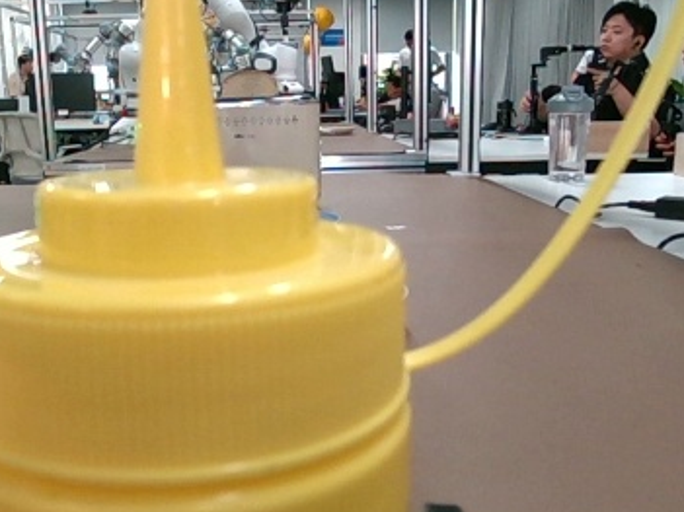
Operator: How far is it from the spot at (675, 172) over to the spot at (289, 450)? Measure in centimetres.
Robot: 186.4
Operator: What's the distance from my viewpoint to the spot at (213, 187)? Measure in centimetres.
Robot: 8.8
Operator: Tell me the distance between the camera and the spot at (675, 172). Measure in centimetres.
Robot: 176.9
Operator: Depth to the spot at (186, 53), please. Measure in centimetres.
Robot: 9.1
